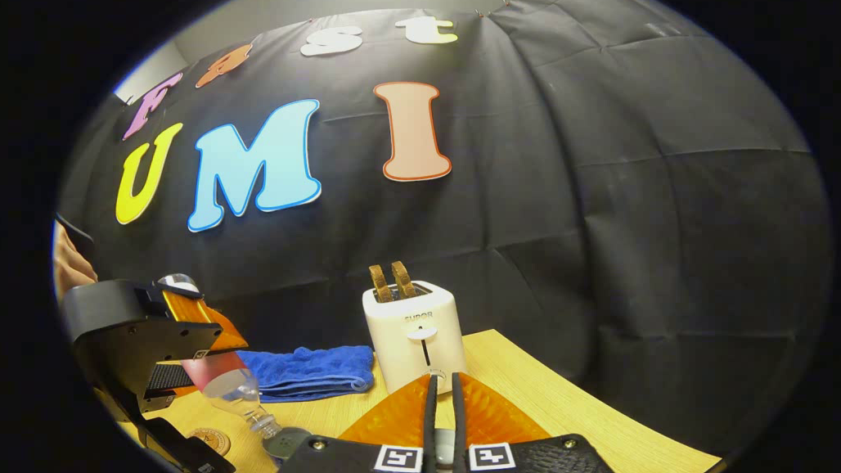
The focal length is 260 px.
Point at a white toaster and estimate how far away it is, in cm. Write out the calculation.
Location: (412, 323)
Opposite edges: (374, 348), (460, 329)
Size in the image = √((460 - 374)² + (348 - 329)²) = 88 px
Real size ≈ 11.6 cm
Distance = focal length · real size / size in the image = 260 · 11.6 / 88 = 34.3 cm
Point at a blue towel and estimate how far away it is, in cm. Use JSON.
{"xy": [307, 374], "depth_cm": 36.7}
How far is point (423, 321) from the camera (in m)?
0.318
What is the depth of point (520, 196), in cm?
56.4
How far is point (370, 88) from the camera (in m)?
0.508
